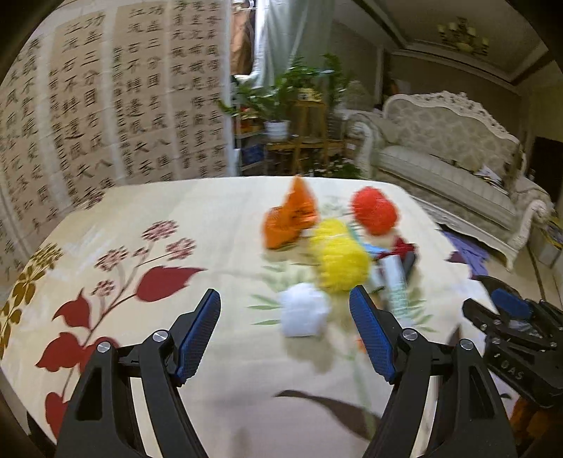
the white crumpled wad width across (cm): 3.9
the floral tablecloth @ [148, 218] depth value (cm): 30.7
